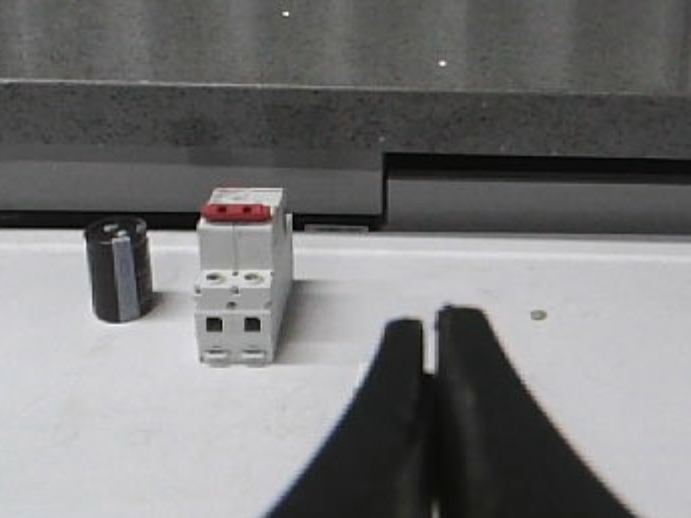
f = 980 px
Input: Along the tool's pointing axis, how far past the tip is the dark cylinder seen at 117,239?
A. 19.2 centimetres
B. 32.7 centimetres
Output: B. 32.7 centimetres
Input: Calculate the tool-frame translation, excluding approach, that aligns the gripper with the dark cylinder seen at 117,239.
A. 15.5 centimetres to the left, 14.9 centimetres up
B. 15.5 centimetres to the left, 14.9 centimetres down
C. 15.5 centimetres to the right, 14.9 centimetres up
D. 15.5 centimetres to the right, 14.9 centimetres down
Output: B. 15.5 centimetres to the left, 14.9 centimetres down
